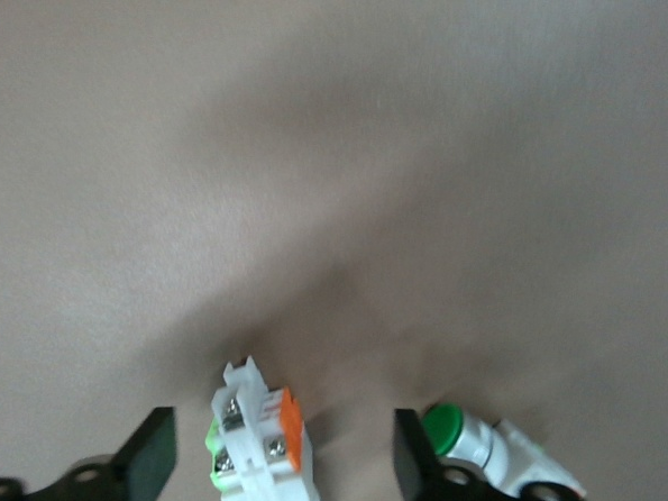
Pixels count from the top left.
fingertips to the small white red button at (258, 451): 0.02 metres.
